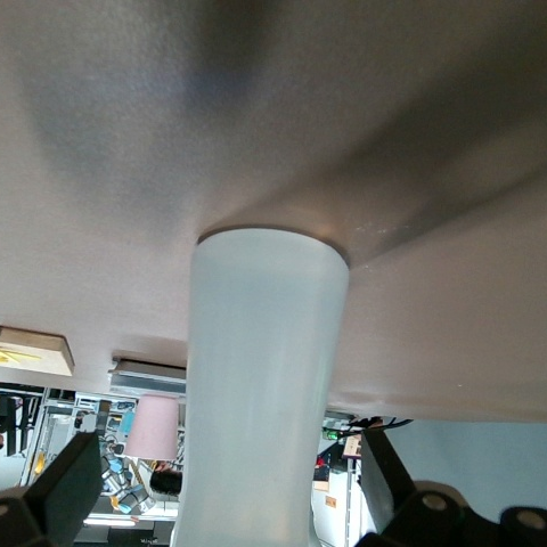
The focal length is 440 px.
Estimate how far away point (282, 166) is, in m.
0.132
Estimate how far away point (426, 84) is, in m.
0.096
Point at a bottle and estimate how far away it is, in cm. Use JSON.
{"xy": [259, 389], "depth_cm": 16.4}
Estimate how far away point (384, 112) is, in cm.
10.5
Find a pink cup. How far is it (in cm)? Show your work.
Position in the image: (154, 427)
Edges: (132, 426), (177, 429)
Size in the image = √((177 − 132)² + (429 − 426)²) = 45 px
Physical size ≈ 6.4 cm
Depth = focal length × physical size ÷ size in the image = 440 × 6.4 ÷ 45 = 62.6 cm
